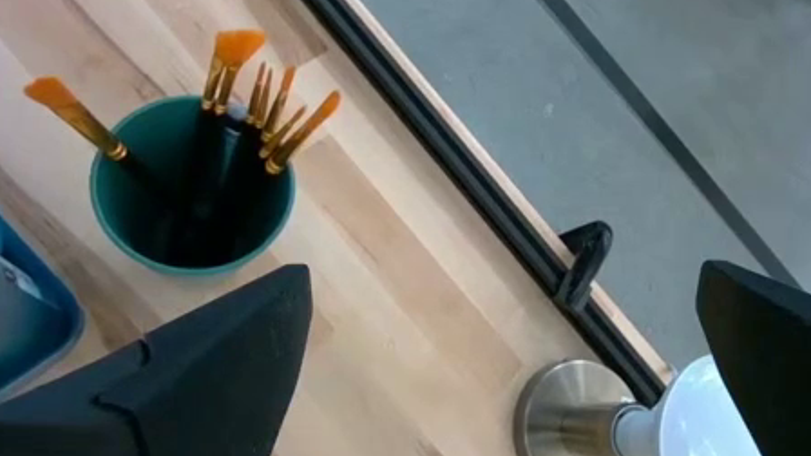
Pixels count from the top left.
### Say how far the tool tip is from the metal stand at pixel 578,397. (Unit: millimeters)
356 millimeters

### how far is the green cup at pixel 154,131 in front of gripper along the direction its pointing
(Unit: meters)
0.176 meters

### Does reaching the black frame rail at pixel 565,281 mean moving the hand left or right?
right

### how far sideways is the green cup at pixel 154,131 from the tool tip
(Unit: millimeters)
left: 159 millimeters

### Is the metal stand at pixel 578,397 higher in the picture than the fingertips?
no

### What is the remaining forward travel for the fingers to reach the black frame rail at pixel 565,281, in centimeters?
30.8 centimeters

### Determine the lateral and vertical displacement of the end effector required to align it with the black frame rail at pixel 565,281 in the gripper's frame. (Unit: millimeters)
right: 66 millimeters / down: 169 millimeters

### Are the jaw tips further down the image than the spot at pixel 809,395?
no

